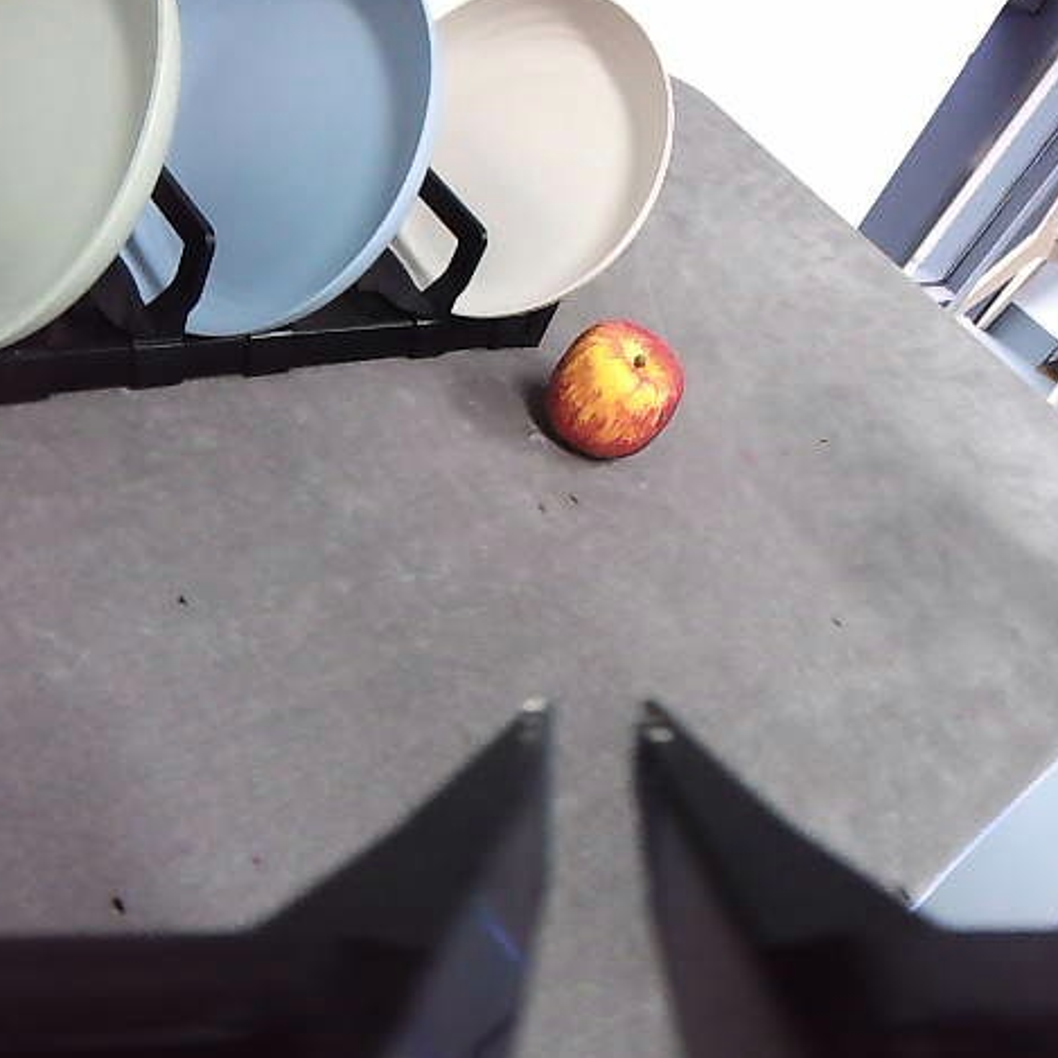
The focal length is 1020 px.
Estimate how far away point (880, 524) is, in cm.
68.0
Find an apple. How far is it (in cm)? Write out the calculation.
Pixel: (614, 389)
Opposite edges: (572, 450), (654, 334)
Apparent size = √((654 - 572)² + (450 - 334)²) = 142 px
Actual size ≈ 7.9 cm
Distance = focal length · actual size / apparent size = 1020 · 7.9 / 142 = 56.7 cm
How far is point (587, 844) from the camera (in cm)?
40.0
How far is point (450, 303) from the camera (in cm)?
56.7
